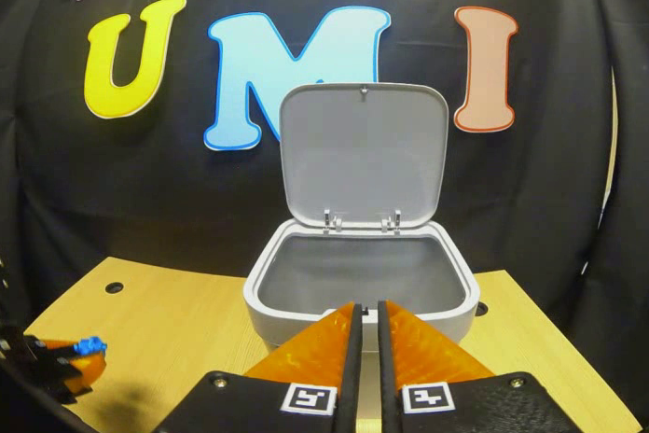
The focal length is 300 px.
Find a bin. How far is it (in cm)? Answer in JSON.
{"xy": [362, 270], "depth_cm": 41.9}
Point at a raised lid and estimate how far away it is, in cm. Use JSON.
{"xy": [364, 156], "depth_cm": 35.1}
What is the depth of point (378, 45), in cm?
48.4
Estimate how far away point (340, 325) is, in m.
0.121
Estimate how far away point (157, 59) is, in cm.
43.4
